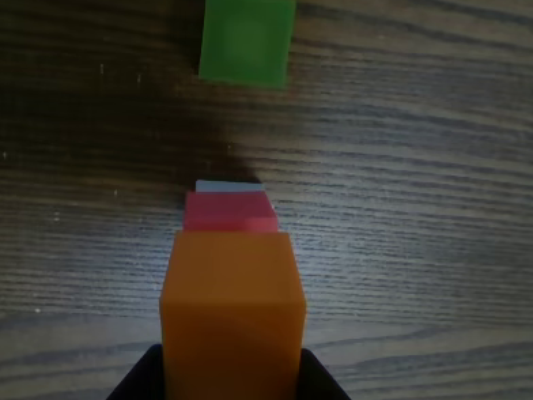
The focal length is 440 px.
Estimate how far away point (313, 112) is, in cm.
16.4
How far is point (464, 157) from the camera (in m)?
0.173
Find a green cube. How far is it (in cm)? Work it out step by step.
Pixel: (245, 34)
Endpoints: (202, 31), (290, 42)
Span in pixels = sqrt((290 - 202)^2 + (42 - 31)^2) = 89 px
True span ≈ 2.6 cm
Depth = focal length * true span / span in pixels = 440 * 2.6 / 89 = 12.9 cm
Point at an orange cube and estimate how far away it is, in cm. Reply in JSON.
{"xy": [233, 312], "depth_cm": 8.0}
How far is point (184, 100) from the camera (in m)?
0.159
